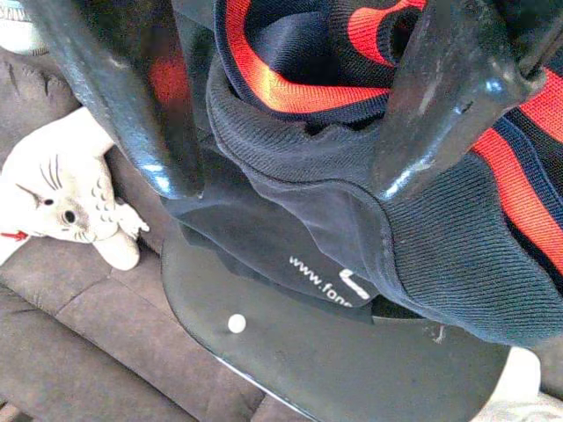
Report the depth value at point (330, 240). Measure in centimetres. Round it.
21 cm
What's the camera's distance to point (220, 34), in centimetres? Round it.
12 cm
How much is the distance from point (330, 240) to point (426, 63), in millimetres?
143 mm
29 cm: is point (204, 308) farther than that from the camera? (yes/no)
yes
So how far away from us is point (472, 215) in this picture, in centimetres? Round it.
12 cm
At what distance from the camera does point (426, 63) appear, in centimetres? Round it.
7 cm
